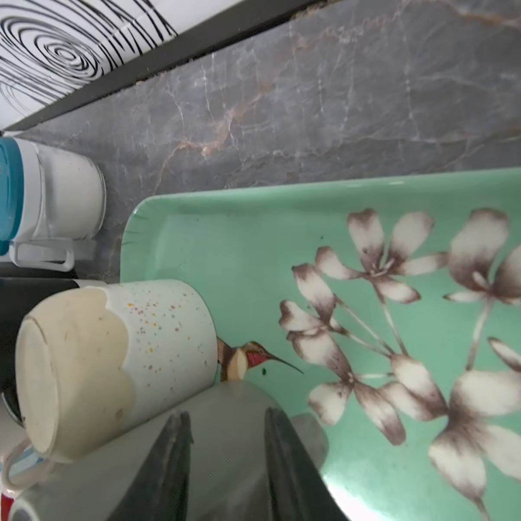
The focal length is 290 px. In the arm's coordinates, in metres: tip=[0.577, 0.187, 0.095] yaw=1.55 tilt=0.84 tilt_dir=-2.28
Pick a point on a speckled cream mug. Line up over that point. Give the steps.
Speckled cream mug: pixel (134, 344)
Spot straight below the gripper: (315, 365)
Gap right in the image ≈ -0.072 m
Gap up in the image ≈ 0.011 m
Image right, in the arm's axes = (cos(yaw), sin(yaw)) = (cos(1.55), sin(1.55)) = (0.021, 1.000)
Image up, in the arm's axes = (-sin(yaw), cos(yaw)) = (-1.000, 0.021)
Move = gap right * image right + gap up * image up = -0.072 * (0.021, 1.000) + 0.011 * (-1.000, 0.021) = (-0.013, -0.072) m
Goal = tip + move = (0.577, 0.187) + (-0.013, -0.072) = (0.564, 0.115) m
Distance to move = sqrt((-0.013)^2 + (-0.072)^2) = 0.073 m
Lined up already (within 0.02 m)? 0.073 >= 0.02, so no
